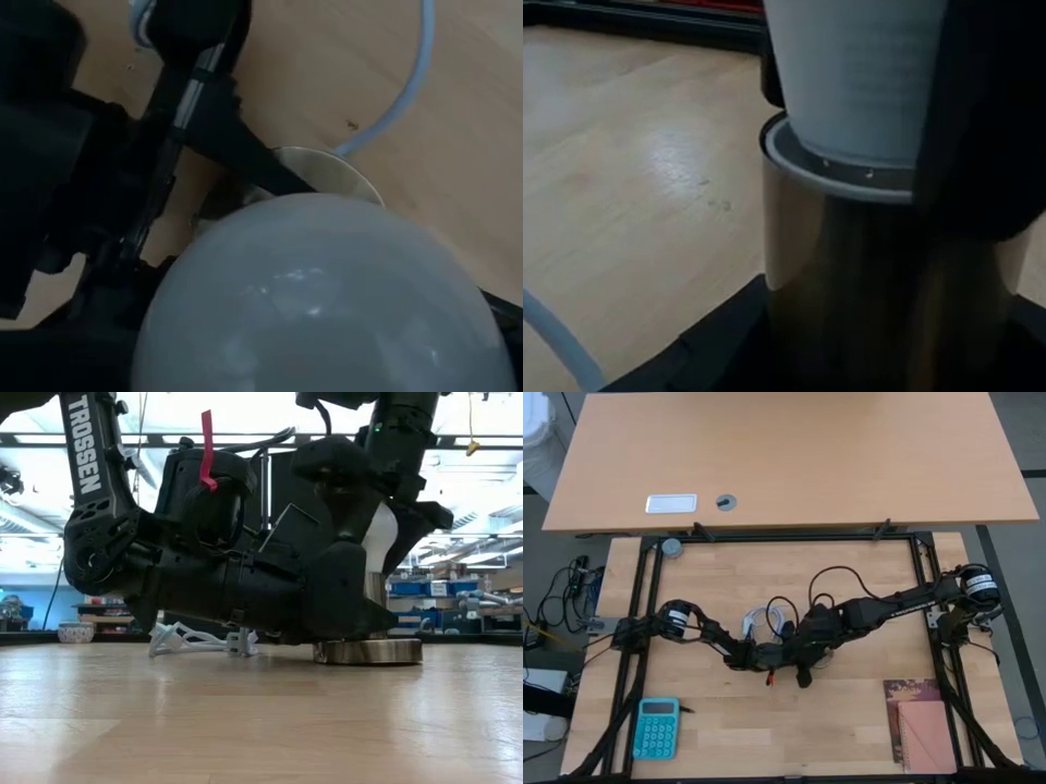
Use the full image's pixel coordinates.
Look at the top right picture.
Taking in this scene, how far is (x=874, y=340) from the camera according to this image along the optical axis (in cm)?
6.8

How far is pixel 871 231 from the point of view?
0.203 ft

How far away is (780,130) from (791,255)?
0.061ft

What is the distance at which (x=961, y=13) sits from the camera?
4.5 cm

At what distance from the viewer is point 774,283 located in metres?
0.079

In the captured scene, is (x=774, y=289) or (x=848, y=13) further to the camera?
(x=774, y=289)

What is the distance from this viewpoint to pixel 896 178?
0.062 meters

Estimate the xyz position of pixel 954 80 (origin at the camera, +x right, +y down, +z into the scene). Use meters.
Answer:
(0.016, -0.011, 0.047)

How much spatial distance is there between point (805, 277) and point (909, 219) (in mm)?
19

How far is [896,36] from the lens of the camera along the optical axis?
0.053 m

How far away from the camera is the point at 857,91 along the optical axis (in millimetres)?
59

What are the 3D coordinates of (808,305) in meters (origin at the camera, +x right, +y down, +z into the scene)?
(0.004, 0.016, 0.072)

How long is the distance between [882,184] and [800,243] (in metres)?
0.015

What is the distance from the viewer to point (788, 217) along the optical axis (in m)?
0.070

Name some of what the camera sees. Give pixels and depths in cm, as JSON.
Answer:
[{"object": "brass-coloured socket", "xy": [868, 314], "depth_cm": 6.7}]
